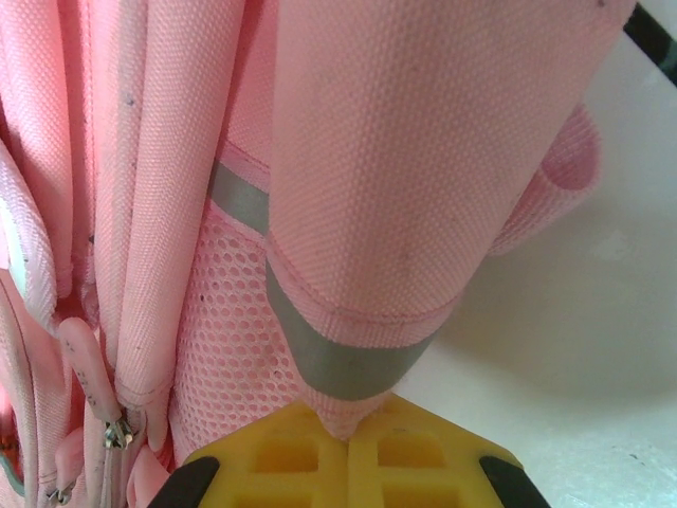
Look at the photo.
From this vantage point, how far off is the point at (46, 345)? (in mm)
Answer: About 109 mm.
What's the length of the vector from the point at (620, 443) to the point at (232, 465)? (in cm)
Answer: The distance is about 7.8 cm.
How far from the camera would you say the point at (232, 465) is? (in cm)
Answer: 6.1 cm.
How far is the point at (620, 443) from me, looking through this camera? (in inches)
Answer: The point at (620, 443) sits about 3.3 in away.
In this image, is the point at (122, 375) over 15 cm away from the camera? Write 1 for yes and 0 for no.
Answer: 0
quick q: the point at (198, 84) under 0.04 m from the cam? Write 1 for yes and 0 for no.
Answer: 0
